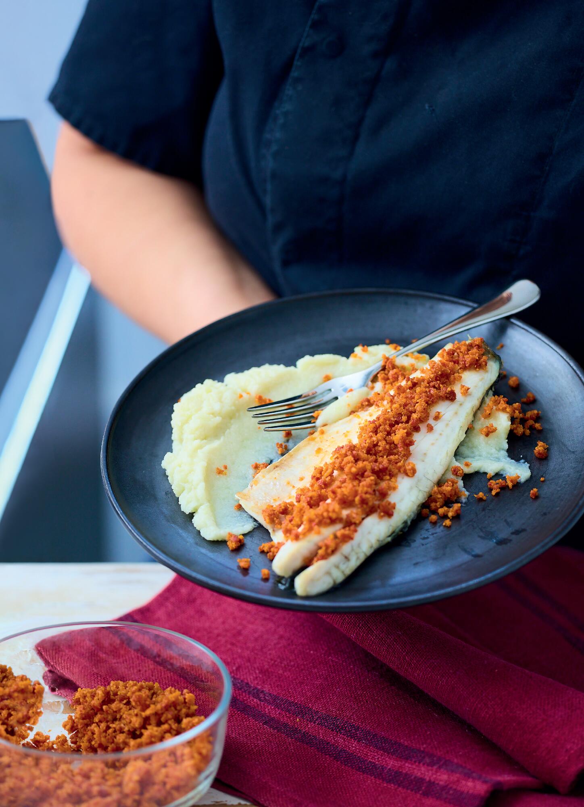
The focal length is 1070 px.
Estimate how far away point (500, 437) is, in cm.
58.3
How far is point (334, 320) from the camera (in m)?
0.67
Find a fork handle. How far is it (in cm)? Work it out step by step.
Pixel: (482, 314)
Opposite edges: (392, 356), (537, 288)
Size in the image = √((537 − 392)² + (356 − 288)²) = 160 px
True size ≈ 9.4 cm
Distance from the camera = focal length × true size / size in the image = 1070 × 9.4 / 160 = 62.9 cm
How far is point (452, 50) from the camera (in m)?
0.65
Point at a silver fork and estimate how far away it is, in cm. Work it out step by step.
Pixel: (342, 384)
Opposite edges: (259, 423), (535, 287)
Size in the image = √((535 − 259)² + (423 − 287)²) = 308 px
True size ≈ 17.9 cm
Distance from the camera = focal length × true size / size in the image = 1070 × 17.9 / 308 = 62.2 cm
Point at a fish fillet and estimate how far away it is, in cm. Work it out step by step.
Pixel: (372, 525)
Opposite edges: (272, 564), (497, 373)
Size in the image = √((497 − 272)² + (564 − 373)²) = 295 px
True size ≈ 15.7 cm
Distance from the camera = focal length × true size / size in the image = 1070 × 15.7 / 295 = 56.9 cm
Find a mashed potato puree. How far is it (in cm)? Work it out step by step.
Pixel: (239, 434)
Opposite edges: (176, 494), (384, 344)
Size in the image = √((384 − 176)² + (494 − 344)²) = 256 px
True size ≈ 14.5 cm
Distance from the camera = focal length × true size / size in the image = 1070 × 14.5 / 256 = 60.6 cm
